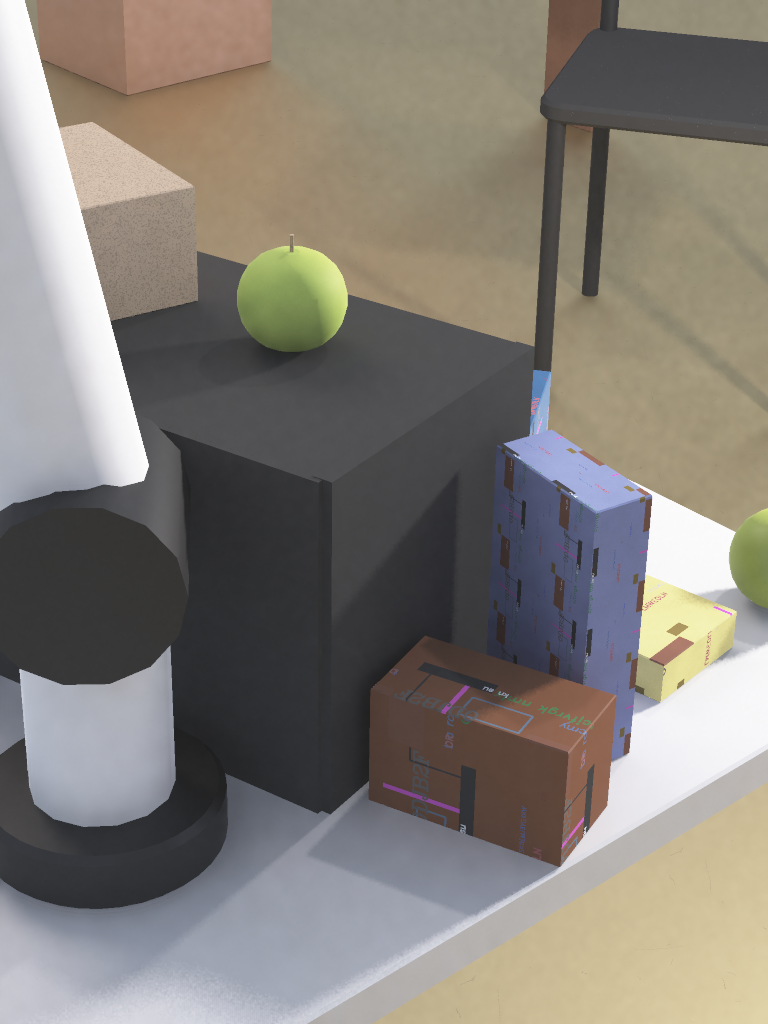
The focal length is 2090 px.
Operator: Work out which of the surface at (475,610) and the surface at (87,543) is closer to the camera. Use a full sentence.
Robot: In the comparison between the surface at (475,610) and the surface at (87,543), the closer to the camera is the surface at (87,543).
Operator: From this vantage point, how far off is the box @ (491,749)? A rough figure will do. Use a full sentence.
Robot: The camera sees the box @ (491,749) at a depth of 111 cm.
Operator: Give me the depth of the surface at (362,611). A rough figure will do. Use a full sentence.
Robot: The photo places the surface at (362,611) at a depth of 113 cm.
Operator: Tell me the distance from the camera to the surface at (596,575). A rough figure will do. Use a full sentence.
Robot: The camera sees the surface at (596,575) at a depth of 114 cm.
